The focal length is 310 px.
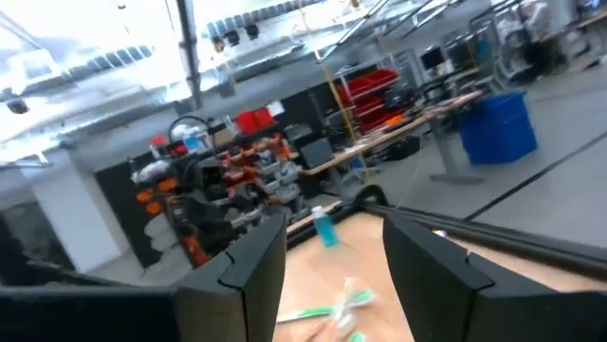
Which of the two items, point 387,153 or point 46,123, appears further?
point 387,153

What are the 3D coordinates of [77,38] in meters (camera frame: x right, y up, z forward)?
(-2.297, 1.354, 3.074)

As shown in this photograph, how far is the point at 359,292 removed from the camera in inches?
17.38

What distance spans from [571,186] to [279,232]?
2765mm

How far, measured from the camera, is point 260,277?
0.07 metres

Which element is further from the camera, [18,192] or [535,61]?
[535,61]

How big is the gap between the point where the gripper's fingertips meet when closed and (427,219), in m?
0.52

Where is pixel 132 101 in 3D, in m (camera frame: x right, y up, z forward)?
(-2.382, 0.987, 4.217)

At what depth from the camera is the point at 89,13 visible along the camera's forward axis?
9.399ft

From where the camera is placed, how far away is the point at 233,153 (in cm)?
235.3

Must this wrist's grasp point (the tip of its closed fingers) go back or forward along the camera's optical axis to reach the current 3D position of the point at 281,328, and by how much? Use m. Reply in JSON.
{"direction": "forward", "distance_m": 0.357}

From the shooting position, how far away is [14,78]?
318.9 centimetres

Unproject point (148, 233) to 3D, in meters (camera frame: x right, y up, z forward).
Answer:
(-1.343, -0.517, 2.626)

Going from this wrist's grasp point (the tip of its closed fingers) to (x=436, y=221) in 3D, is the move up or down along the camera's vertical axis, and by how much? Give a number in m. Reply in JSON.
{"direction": "down", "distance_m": 0.070}

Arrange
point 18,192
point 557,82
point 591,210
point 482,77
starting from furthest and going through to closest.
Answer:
point 557,82, point 482,77, point 18,192, point 591,210

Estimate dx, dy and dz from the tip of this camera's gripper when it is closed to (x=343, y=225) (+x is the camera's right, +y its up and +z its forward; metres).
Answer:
(0.087, -0.113, 0.661)

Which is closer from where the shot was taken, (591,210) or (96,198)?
(591,210)

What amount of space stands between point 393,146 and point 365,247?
429.7 centimetres

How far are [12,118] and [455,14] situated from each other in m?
6.44

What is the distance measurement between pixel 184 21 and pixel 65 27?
1.11 meters

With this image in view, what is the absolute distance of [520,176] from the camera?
258.3 cm

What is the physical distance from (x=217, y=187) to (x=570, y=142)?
11.291 ft

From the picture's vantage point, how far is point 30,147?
4.08 m

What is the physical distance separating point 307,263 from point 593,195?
7.300 ft

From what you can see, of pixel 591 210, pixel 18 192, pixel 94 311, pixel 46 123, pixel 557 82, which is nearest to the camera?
pixel 94 311

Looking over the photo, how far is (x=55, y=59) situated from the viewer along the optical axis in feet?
10.55

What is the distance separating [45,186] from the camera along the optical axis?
4.30 meters
